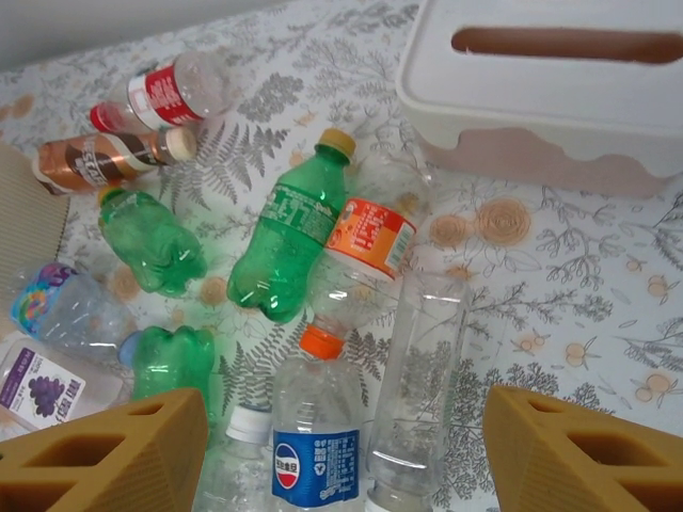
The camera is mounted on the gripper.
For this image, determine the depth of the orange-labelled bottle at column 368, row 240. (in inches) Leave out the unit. 11.3
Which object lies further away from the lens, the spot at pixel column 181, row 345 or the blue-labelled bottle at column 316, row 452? spot at pixel column 181, row 345
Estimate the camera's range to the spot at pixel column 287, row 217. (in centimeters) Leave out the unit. 31.2
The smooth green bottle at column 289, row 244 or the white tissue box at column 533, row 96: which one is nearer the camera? white tissue box
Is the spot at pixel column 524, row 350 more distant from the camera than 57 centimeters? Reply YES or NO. NO
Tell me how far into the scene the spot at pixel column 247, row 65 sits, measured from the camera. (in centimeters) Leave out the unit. 45.9
